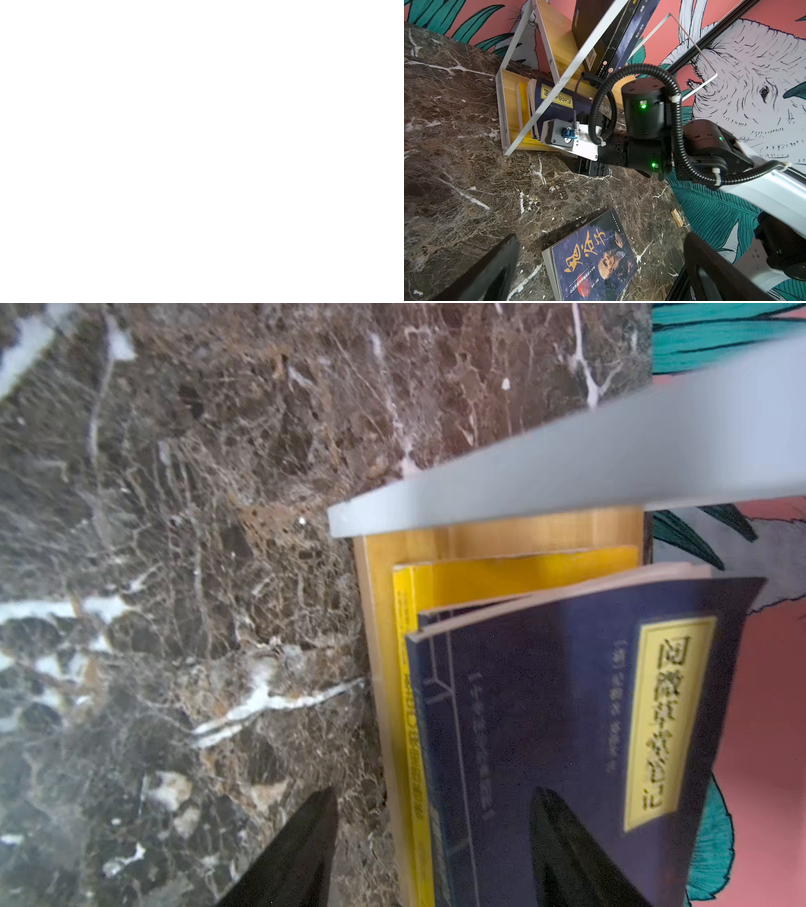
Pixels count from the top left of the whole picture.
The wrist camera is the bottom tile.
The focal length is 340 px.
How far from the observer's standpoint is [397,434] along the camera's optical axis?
16.7 centimetres

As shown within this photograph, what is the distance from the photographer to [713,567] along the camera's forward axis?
268 millimetres

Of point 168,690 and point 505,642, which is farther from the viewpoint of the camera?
point 168,690

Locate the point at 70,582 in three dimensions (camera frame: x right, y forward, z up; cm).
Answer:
(-10.6, 11.8, 0.7)

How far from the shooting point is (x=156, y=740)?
0.433ft

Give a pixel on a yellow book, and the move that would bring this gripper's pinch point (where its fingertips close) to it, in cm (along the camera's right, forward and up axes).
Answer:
[501,576], offset (3.4, 4.3, 6.4)

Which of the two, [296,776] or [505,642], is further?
[296,776]

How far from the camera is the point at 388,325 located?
16.0 cm

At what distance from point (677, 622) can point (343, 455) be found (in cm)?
15.0

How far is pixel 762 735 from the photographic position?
26.3cm

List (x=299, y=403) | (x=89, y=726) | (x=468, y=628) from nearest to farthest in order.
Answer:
(x=468, y=628) → (x=89, y=726) → (x=299, y=403)

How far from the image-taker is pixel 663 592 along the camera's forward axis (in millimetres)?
113

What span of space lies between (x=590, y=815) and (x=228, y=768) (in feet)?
0.49

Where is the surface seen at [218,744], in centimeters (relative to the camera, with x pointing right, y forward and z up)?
(-7.3, 14.2, -5.3)

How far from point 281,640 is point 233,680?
0.074ft

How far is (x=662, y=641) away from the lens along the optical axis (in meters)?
0.12

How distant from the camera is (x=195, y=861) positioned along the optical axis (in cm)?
14.1

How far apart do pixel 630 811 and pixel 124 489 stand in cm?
22.5

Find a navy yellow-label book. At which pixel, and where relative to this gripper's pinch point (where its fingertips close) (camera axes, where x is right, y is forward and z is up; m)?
(554, 694), offset (0.046, 0.020, 0.024)
